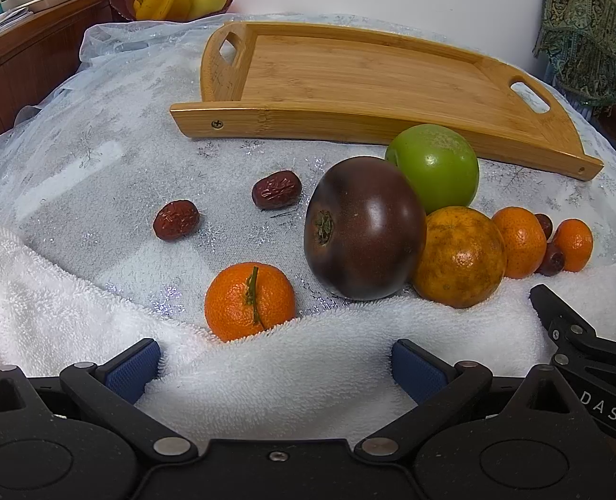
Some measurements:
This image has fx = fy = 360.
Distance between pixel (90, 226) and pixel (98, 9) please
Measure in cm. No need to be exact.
50 centimetres
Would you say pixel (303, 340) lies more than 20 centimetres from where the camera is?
no
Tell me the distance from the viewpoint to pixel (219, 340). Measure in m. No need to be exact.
0.15 metres
